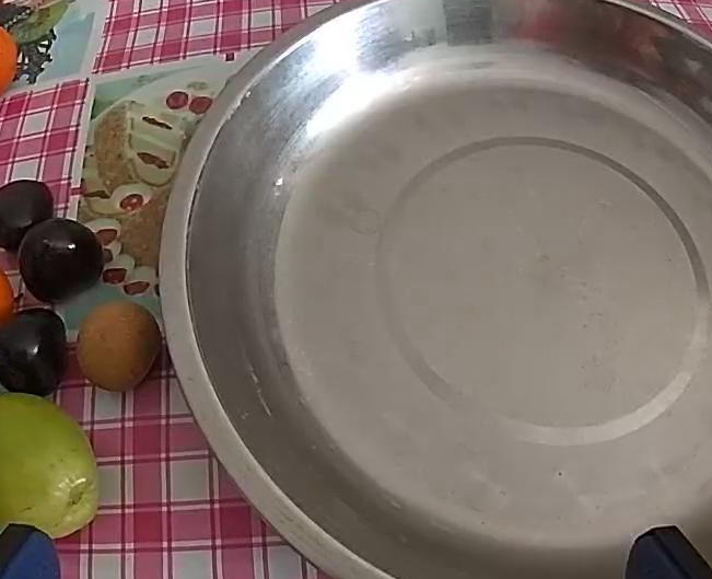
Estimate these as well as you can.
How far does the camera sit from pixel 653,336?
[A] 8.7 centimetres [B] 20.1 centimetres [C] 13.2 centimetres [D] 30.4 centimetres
[B]
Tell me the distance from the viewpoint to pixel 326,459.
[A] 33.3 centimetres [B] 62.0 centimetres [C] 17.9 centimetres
[C]
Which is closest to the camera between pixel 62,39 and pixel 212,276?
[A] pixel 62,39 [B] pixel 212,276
[B]
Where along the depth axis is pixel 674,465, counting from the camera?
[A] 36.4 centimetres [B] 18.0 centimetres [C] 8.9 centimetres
[B]
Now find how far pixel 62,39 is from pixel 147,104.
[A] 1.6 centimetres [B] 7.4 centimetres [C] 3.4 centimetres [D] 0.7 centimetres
[B]
